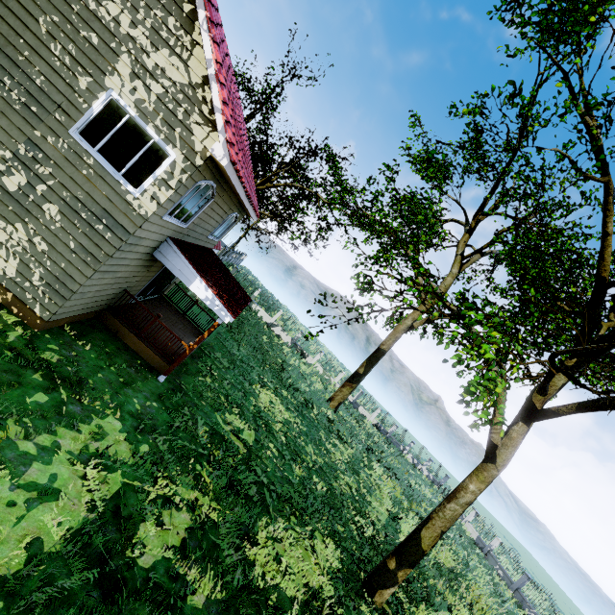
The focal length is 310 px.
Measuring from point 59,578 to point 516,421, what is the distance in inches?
495

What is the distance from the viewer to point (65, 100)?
6.98m

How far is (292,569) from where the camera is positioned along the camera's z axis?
322 inches

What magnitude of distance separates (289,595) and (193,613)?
9.59ft

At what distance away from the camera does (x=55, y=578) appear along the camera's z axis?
4375 mm

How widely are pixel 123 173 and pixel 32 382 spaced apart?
5.04 m

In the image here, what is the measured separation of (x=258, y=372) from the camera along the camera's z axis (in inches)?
725

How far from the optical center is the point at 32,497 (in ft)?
16.1

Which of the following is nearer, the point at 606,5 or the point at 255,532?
the point at 255,532

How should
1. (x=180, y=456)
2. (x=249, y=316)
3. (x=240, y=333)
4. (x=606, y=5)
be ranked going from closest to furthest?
(x=180, y=456) < (x=606, y=5) < (x=240, y=333) < (x=249, y=316)

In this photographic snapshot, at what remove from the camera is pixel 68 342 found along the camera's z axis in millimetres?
8148

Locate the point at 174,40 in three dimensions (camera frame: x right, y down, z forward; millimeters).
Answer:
(-3031, -6074, 7004)

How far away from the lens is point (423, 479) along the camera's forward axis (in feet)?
107

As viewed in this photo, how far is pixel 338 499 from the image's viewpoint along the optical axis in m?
13.4

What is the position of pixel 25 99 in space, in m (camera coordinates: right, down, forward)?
(-6.33, -4.67, 6.90)

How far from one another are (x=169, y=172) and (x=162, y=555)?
8.09 m

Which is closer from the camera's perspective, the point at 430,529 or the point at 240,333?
the point at 430,529

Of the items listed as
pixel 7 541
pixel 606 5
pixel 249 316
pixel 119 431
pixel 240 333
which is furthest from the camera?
pixel 249 316

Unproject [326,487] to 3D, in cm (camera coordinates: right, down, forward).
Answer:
(83, 797, 1360)

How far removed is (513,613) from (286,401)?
68.6ft

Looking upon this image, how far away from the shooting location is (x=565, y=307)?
509 inches

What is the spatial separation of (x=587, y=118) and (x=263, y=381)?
56.3ft

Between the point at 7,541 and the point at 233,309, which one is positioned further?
the point at 233,309
